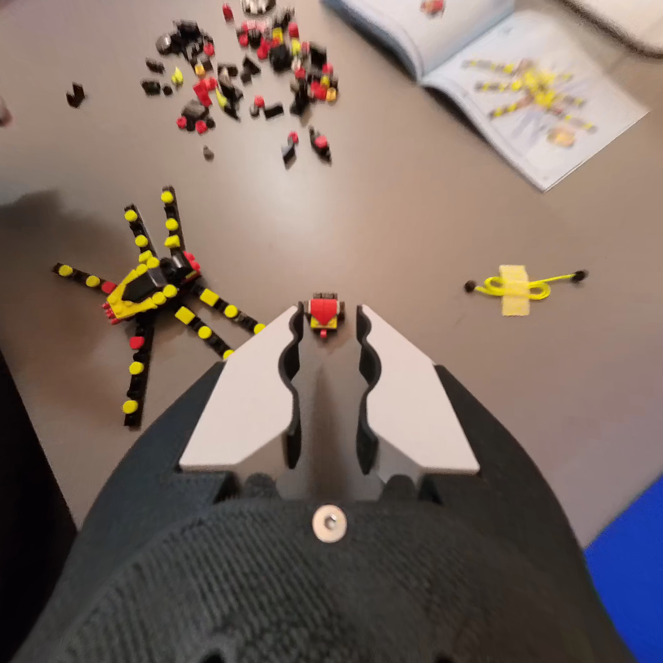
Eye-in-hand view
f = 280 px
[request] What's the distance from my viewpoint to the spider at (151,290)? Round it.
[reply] 18 centimetres
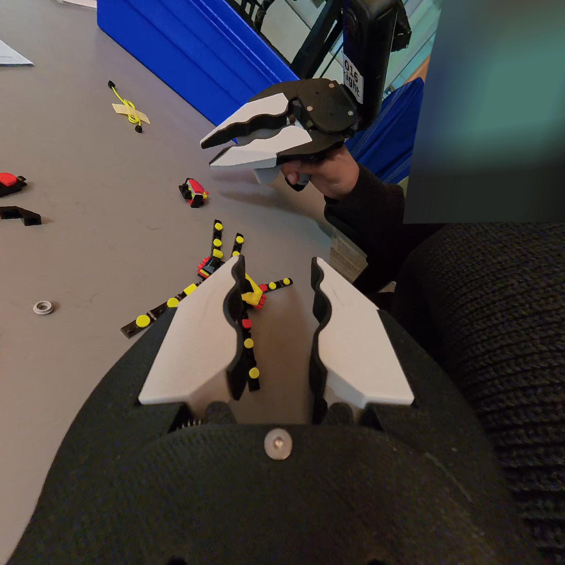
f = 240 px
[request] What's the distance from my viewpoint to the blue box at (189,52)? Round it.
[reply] 31 centimetres
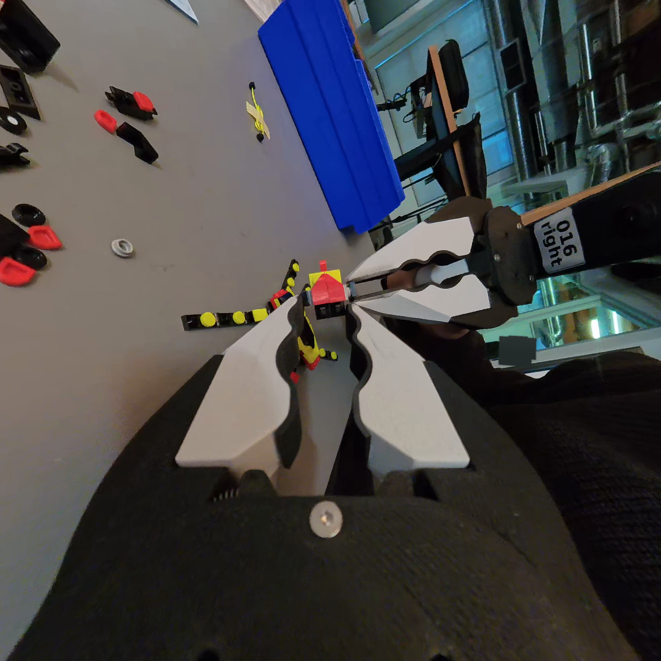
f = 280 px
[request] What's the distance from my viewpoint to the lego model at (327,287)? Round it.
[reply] 14 centimetres
